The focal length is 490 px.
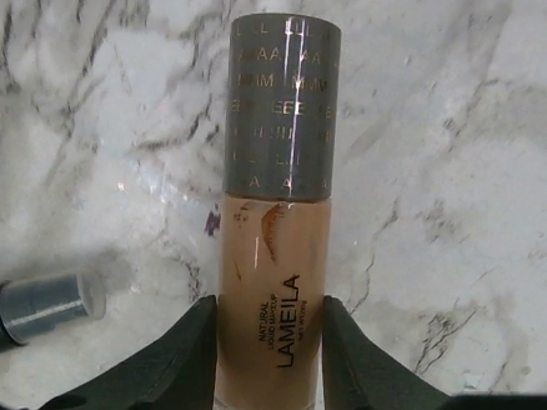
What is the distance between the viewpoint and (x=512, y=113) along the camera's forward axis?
180mm

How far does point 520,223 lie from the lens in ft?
0.61

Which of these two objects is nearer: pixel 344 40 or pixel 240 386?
pixel 240 386

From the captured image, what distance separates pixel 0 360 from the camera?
182mm

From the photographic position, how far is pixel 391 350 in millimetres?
190

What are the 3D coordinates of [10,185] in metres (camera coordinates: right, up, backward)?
(-0.092, 0.007, -0.175)

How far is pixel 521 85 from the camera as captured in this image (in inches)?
7.05

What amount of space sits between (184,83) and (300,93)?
6.1 centimetres

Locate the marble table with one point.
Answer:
(488, 129)

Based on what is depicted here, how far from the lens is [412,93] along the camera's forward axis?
0.18 m

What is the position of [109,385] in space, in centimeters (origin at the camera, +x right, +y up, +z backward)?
(-2.8, -3.0, -8.1)

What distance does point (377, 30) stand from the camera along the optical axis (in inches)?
6.86

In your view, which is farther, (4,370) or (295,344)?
(4,370)

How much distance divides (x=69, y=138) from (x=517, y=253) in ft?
0.56

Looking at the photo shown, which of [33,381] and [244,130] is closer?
[244,130]

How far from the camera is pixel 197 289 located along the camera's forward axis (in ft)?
0.60

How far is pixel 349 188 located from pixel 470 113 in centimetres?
5.2

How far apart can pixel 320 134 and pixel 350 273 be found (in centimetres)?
7.2
